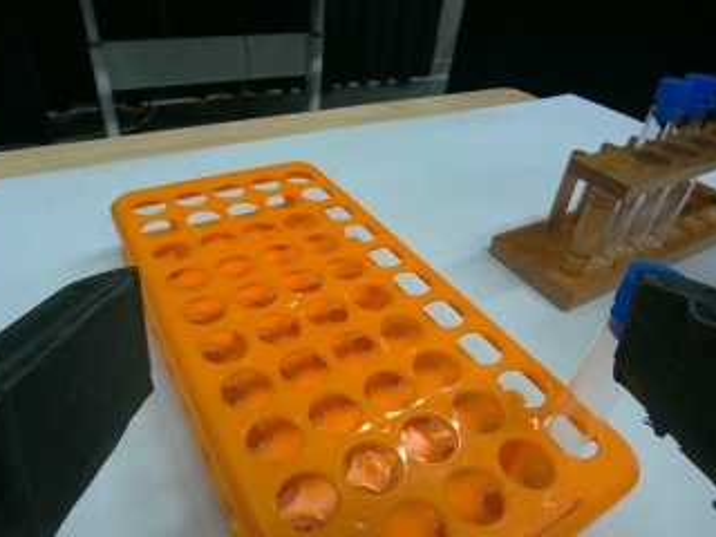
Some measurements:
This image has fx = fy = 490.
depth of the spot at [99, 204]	33.5 centimetres.
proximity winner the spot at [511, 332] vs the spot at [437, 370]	The spot at [437, 370].
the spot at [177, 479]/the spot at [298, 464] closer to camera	The spot at [298, 464].
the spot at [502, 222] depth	37.4 centimetres.
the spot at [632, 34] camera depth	110.6 centimetres.
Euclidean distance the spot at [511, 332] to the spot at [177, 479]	18.8 centimetres.
